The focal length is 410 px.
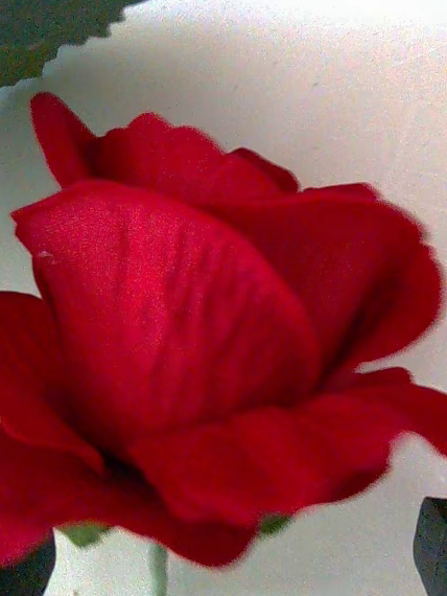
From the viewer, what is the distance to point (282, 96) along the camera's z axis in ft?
0.369

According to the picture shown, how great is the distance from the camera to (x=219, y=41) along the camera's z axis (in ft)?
0.377

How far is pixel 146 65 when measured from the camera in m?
0.118

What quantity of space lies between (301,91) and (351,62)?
1.5 centimetres

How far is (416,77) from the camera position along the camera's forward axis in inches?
4.24

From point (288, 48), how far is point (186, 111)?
0.032 metres

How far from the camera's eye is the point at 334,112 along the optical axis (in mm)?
111

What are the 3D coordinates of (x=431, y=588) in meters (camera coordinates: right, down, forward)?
(0.048, 0.066, 0.091)

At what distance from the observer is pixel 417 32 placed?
0.353 ft

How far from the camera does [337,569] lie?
0.363 ft

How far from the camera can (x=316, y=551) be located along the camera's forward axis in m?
0.111

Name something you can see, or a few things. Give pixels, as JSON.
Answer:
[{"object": "bloom", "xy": [189, 349]}]

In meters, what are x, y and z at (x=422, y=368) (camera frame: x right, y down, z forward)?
(0.053, 0.019, 0.107)

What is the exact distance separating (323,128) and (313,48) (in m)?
0.022

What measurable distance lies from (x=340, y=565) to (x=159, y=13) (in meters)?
0.163
